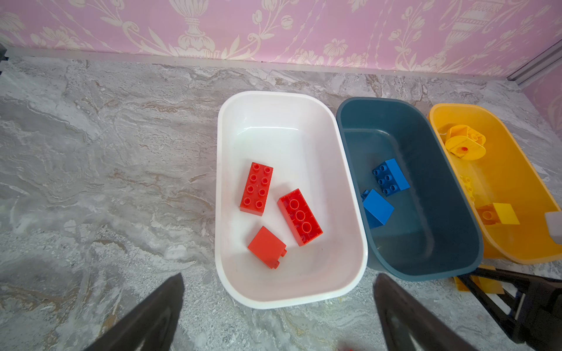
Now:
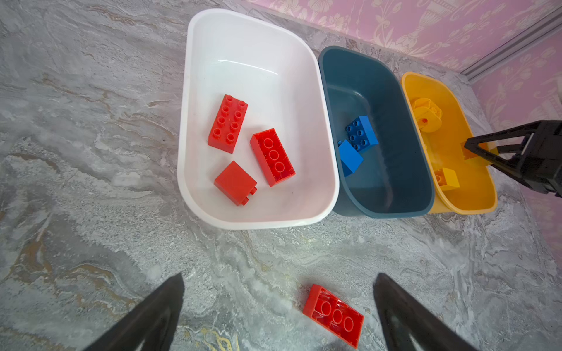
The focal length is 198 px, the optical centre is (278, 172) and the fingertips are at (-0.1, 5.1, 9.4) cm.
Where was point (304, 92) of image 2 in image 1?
[325, 147]
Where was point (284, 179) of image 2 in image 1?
[312, 239]
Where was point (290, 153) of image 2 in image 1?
[316, 210]
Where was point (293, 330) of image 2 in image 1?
out of view
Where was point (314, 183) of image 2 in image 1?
[342, 240]
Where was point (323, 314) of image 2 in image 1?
out of view
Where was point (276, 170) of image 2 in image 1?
[303, 231]
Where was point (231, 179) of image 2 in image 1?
[262, 246]
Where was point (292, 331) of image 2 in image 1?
out of view
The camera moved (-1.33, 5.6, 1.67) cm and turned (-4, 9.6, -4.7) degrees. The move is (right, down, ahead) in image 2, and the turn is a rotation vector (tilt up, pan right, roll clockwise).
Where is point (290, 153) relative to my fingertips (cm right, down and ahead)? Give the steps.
Match in image 1: (316, 210)
Lens distortion: small, but non-square pixels can throw off triangulation
Estimated depth ≈ 28.6 cm
Right of the camera = (x − centre x) × depth ÷ focal length = (290 − 278) × 28.6 ÷ 198 = 1.7 cm
Down from the camera = (y − centre y) × depth ÷ focal length = (153 − 172) × 28.6 ÷ 198 = -2.7 cm
Offset = (right, down, depth) − fingertips = (1.7, -2.7, 28.6) − (-0.1, 5.1, 9.4) = (1.8, -7.8, 19.2) cm
Between the fingers? no
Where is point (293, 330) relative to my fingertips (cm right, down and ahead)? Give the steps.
Match in image 1: out of view, so can't triangulate
Estimated depth ≈ 21.7 cm
Right of the camera ≈ 1.6 cm
Down from the camera ≈ 16.3 cm
Offset = (right, down, depth) − fingertips = (1.6, 16.3, 21.7) − (-0.1, 5.1, 9.4) = (1.7, 11.2, 12.3) cm
Between the fingers? no
